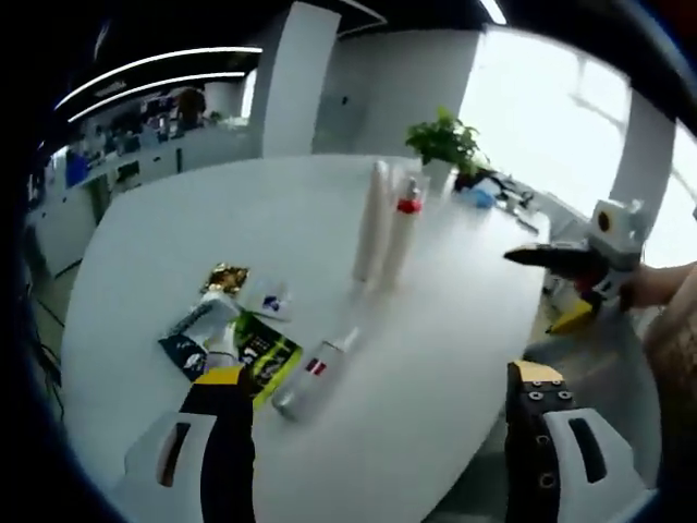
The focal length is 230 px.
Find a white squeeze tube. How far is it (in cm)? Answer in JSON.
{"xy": [376, 211], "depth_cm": 24.2}
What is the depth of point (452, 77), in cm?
165.4
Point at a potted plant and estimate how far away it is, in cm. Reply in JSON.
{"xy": [443, 142], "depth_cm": 84.8}
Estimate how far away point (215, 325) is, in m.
0.221
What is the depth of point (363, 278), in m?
0.300
